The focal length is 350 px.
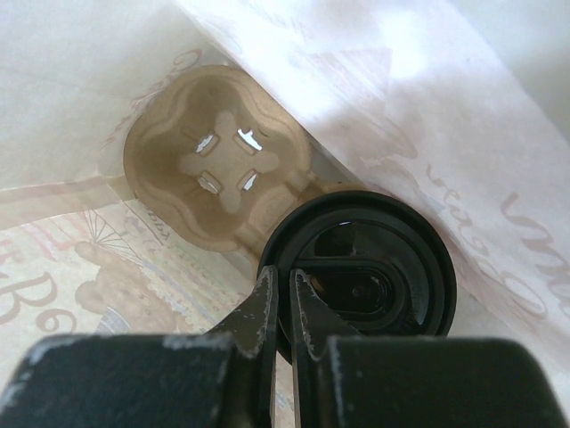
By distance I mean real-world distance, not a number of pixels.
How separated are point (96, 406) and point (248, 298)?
0.07 meters

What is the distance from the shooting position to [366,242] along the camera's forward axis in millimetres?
158

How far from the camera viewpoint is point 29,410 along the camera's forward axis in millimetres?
30

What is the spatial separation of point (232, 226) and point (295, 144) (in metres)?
0.06

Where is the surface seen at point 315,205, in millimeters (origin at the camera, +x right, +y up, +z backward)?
(12, 5, -153)

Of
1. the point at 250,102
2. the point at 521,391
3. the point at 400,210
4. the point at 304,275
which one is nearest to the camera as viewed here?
the point at 521,391

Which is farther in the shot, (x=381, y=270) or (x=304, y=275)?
(x=381, y=270)

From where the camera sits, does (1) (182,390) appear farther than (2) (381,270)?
No

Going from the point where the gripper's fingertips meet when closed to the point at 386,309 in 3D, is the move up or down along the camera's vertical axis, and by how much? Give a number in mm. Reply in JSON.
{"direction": "down", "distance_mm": 22}

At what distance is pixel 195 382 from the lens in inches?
1.41

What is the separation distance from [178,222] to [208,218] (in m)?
0.02

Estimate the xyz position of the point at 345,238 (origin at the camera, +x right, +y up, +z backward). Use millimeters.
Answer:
(26, -9, -159)

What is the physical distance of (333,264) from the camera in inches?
6.07

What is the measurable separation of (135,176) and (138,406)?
20.3 centimetres

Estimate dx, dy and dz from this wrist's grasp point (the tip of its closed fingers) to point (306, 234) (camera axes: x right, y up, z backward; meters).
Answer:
(0.010, 0.012, -0.003)

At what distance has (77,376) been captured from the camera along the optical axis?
31 millimetres

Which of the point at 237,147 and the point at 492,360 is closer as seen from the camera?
the point at 492,360

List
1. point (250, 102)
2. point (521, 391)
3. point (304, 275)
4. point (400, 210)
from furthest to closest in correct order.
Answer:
point (250, 102)
point (400, 210)
point (304, 275)
point (521, 391)

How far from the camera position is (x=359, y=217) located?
15.3 cm

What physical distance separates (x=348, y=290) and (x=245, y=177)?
97mm

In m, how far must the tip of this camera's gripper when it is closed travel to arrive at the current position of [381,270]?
0.04

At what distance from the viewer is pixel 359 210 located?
0.15 meters

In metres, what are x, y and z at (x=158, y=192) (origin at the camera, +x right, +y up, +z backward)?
(-0.078, 0.015, -0.210)

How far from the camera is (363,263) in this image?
0.511 feet

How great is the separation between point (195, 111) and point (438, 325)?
6.94 inches

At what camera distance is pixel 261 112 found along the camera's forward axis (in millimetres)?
205

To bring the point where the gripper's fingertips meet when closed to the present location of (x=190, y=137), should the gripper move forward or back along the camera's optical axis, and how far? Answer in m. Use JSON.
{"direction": "forward", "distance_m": 0.065}
